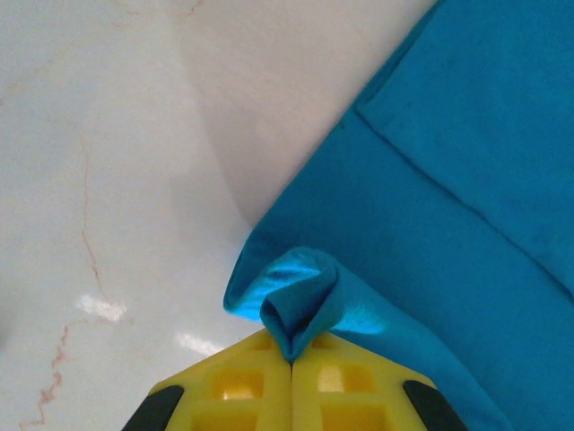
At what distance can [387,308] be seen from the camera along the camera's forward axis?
0.186 m

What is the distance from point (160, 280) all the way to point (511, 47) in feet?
0.676

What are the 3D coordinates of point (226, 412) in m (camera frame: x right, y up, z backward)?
(-0.010, -0.033, -0.058)

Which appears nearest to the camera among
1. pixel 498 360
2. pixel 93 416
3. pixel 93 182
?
pixel 93 182

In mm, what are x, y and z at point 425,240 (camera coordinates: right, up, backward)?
(74, -13, -188)

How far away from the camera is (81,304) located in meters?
0.167

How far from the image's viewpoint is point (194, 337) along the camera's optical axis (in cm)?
18.1

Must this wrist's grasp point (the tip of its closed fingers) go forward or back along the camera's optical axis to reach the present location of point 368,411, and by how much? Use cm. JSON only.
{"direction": "back", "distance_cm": 3.5}

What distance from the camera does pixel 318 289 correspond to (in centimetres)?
8.9

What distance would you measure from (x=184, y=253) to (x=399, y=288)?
0.114 m

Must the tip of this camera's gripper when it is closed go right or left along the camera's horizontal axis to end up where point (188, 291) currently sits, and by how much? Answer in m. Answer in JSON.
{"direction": "left", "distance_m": 0.051}

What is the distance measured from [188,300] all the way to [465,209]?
152mm

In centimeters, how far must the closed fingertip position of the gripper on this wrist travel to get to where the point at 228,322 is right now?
9.7

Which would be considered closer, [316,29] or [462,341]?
[316,29]

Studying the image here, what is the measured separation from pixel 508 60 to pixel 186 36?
0.507ft

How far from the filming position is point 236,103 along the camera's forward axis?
158mm

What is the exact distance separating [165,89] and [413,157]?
121 millimetres

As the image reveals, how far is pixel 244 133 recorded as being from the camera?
0.530ft

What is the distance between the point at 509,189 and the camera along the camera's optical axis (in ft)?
0.622

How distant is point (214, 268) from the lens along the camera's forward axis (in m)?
0.174

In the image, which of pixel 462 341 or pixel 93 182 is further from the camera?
pixel 462 341

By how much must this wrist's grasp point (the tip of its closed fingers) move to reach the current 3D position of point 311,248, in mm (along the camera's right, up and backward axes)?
(11, 18, -83)

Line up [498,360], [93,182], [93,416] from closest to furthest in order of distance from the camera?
[93,182], [93,416], [498,360]

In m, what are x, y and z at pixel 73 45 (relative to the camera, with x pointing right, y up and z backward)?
(-0.087, 0.069, -0.142)

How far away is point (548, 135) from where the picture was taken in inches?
7.32

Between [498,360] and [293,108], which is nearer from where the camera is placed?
[293,108]

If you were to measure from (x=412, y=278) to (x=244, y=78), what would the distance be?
133 millimetres
